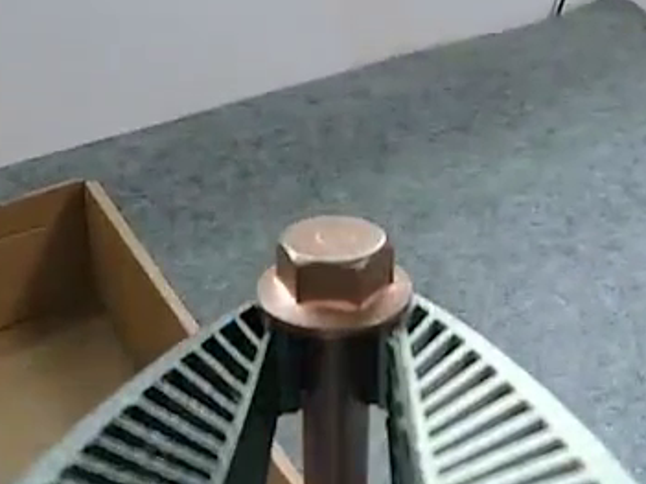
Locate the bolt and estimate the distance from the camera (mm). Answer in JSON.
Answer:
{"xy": [332, 262], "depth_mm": 114}

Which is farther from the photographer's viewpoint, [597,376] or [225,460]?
[597,376]

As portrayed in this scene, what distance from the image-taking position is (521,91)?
25.31 inches

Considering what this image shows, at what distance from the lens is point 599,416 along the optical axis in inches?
15.33

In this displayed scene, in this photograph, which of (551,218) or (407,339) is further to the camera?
(551,218)

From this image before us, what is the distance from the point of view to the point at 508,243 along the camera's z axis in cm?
48.6

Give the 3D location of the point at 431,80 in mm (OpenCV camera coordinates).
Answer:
(85, -127, 645)

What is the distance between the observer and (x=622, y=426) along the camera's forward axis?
0.386 m

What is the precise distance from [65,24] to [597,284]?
356 millimetres

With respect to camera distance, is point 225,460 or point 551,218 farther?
point 551,218

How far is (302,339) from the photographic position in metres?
0.119

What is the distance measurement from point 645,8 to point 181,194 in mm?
569

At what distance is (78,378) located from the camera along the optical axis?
0.402m

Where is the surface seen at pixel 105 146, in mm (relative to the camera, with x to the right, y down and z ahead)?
(-140, -62, 538)

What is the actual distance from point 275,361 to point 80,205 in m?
0.316

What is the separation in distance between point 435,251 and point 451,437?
0.386 metres

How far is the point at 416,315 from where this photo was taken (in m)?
0.120

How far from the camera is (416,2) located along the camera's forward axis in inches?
26.17
